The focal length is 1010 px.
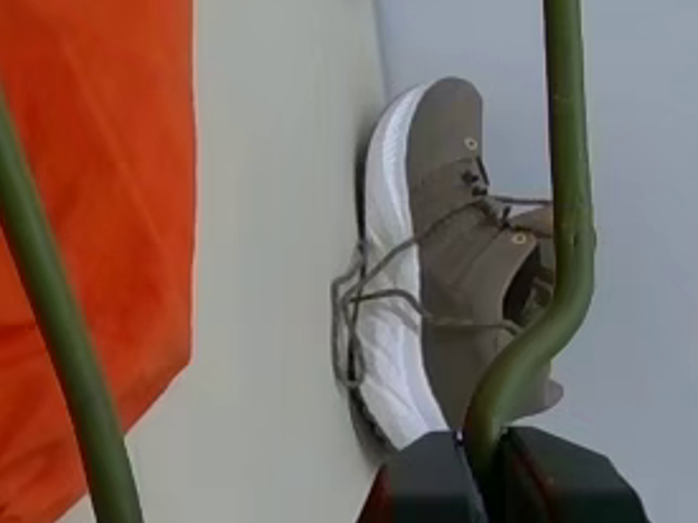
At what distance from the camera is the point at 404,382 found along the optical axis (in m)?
0.54

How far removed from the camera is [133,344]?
0.801 feet

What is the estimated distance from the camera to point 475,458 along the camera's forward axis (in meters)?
0.09

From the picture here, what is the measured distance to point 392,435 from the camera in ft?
1.76

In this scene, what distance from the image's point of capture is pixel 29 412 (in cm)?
19.3

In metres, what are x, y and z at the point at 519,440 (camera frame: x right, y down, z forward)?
(0.015, 0.016, 0.089)

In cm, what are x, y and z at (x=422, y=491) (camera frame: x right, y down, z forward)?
(0.6, 1.8, 7.6)

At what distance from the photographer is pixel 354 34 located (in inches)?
26.32

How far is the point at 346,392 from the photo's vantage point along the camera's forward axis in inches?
21.42

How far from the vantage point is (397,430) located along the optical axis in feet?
1.75

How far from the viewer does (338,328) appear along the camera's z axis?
0.54 m

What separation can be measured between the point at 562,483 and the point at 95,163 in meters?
0.19

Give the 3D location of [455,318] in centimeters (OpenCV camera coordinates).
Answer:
(5.9, 3.2, 55.1)
